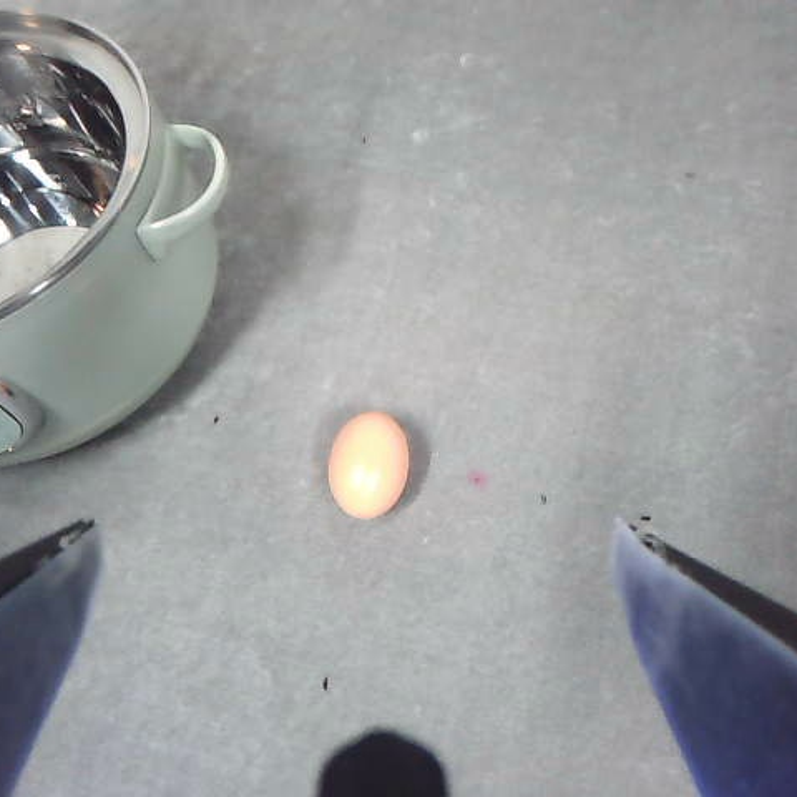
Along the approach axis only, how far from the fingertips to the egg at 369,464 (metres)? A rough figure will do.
0.23 m
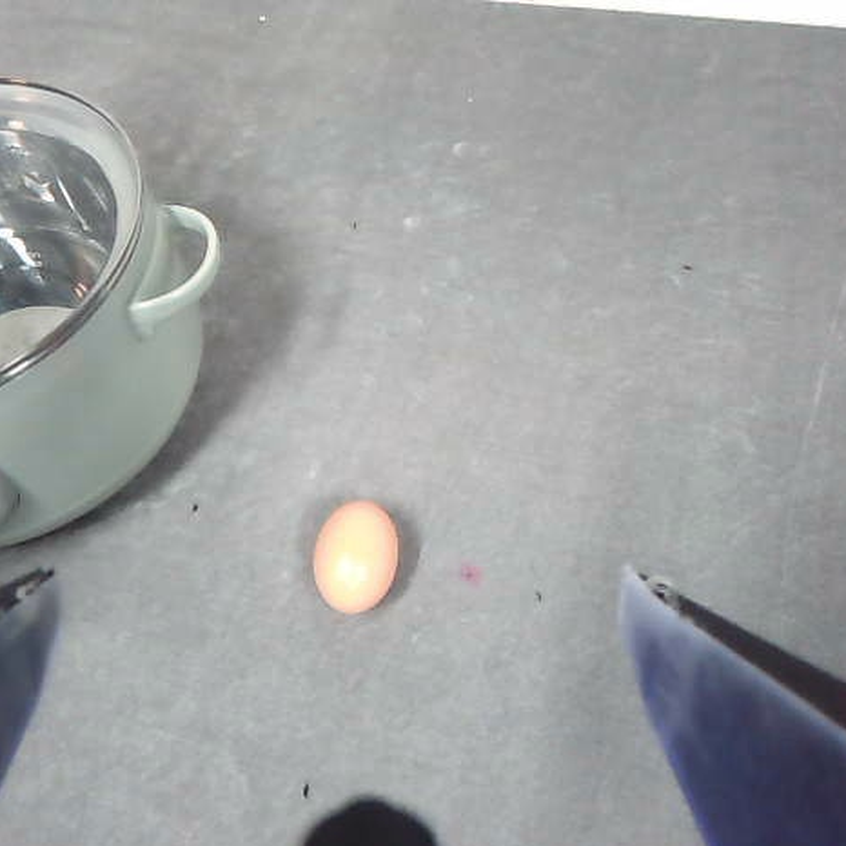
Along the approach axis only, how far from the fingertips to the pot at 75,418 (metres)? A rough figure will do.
0.25 m
